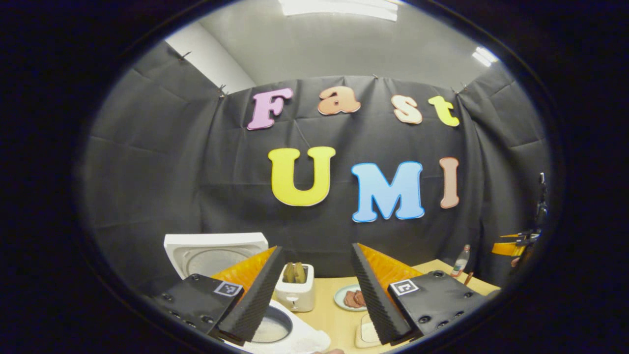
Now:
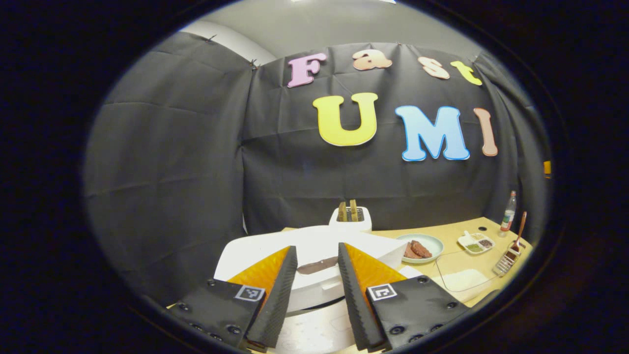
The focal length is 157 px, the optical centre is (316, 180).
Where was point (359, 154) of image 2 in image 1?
[311, 213]
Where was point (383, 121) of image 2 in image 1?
[338, 180]
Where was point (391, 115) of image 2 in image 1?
[347, 173]
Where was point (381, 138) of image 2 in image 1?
[333, 198]
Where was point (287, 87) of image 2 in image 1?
[246, 129]
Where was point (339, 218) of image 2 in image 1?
[284, 279]
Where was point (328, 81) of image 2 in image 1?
[288, 127]
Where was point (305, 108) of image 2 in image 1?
[261, 159]
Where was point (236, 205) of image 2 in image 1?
hidden
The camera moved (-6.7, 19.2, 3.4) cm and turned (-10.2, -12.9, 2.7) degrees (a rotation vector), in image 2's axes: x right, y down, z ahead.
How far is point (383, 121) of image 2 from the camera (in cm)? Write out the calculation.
In image 1: (338, 180)
Lens distortion: too large to triangulate
Depth by eye ≈ 68.5 cm
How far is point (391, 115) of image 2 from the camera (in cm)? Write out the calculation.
In image 1: (347, 173)
Lens distortion: too large to triangulate
Depth by eye ≈ 66.7 cm
